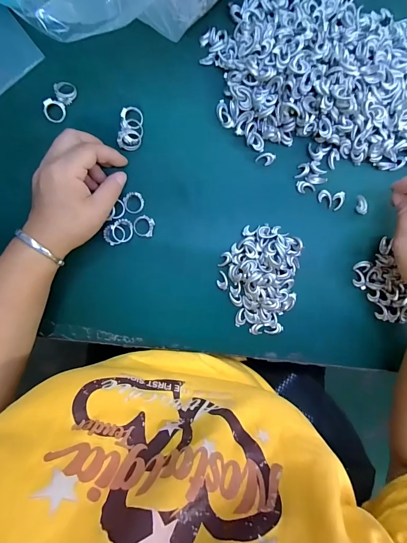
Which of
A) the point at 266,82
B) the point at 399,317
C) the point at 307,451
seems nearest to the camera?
the point at 307,451

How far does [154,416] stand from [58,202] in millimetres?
196

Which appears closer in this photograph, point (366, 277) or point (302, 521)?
point (302, 521)

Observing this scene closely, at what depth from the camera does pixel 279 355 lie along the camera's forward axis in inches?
13.48

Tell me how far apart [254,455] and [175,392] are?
0.075 metres

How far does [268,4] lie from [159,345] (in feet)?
1.222

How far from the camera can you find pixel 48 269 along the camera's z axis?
0.989 ft

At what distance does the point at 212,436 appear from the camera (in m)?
0.206

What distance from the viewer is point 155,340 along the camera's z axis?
0.345 m

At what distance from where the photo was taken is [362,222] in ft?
1.080

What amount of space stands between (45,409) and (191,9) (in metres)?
0.360

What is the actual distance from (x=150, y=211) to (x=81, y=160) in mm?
83

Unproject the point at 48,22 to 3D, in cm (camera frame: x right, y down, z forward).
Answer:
(-10.1, -16.2, 19.9)

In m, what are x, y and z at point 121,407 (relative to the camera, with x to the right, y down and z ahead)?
(-0.060, 0.099, 0.222)

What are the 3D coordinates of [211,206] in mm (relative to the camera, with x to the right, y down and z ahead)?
(9, -71, 333)

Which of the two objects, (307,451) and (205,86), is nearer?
(307,451)

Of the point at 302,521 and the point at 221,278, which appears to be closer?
the point at 302,521

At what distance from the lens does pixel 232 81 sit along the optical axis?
30.6 cm

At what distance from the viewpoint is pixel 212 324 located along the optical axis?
34.0cm

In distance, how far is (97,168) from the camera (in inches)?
12.35

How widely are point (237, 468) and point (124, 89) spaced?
0.362m

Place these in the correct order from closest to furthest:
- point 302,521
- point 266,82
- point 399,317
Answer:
point 302,521 < point 266,82 < point 399,317

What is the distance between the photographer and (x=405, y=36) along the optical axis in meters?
0.307
